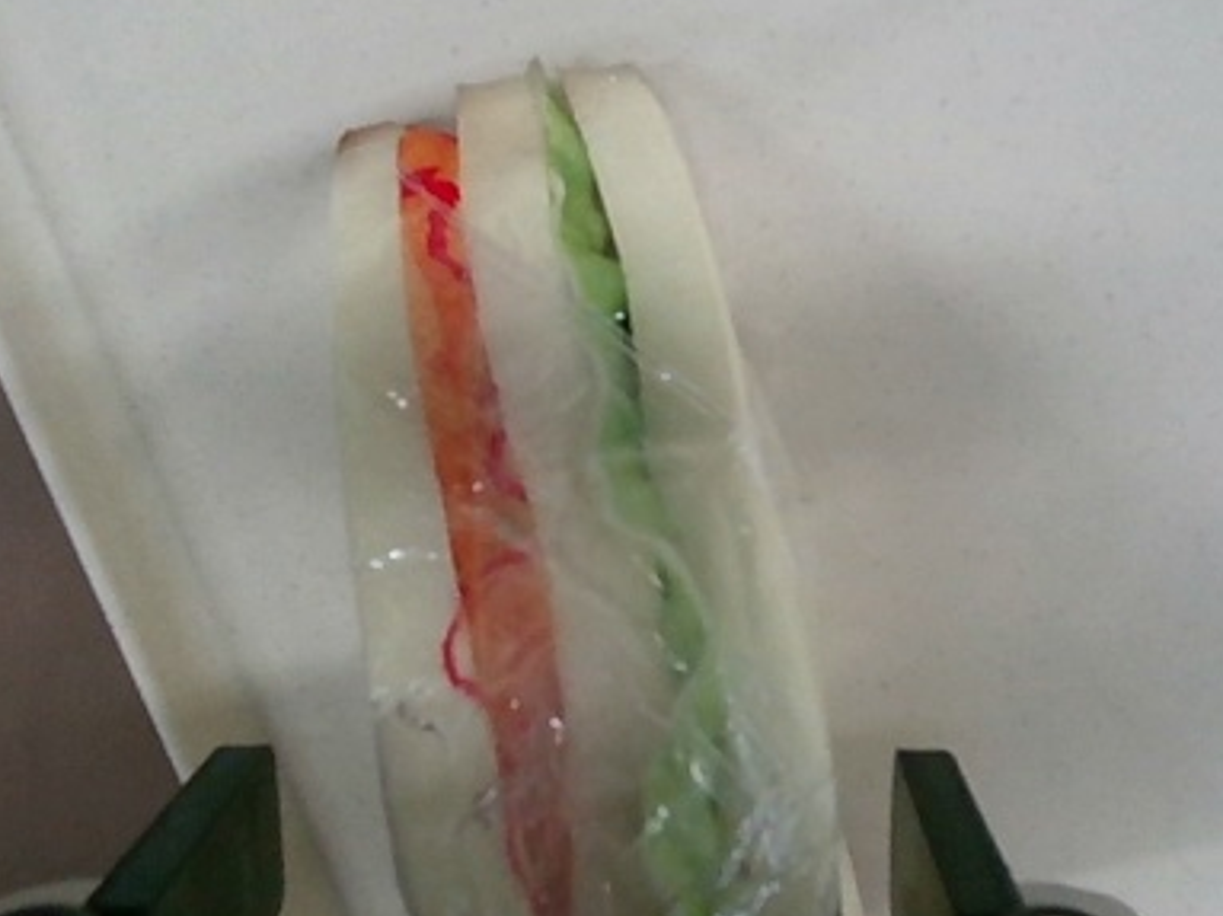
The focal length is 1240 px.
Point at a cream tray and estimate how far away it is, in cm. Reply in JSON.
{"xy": [1192, 180], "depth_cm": 17.1}
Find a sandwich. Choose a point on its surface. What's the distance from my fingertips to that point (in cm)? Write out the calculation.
Where the fingertips would meet: pixel (593, 783), depth ≈ 16.3 cm
Sandwich: pixel (566, 655), depth ≈ 14.2 cm
Forward = object depth − fingertip depth = 14.2 − 16.3 = -2.1 cm
Right of the fingertips ≈ -0.1 cm
Down from the fingertips ≈ -2.2 cm
Straight-line distance = √(forward² + right² + down²) = √((-2.1)² + (-0.1)² + (-2.2)²) = 3.0 cm
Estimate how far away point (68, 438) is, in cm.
19.9
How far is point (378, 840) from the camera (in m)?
0.216
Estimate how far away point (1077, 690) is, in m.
0.193
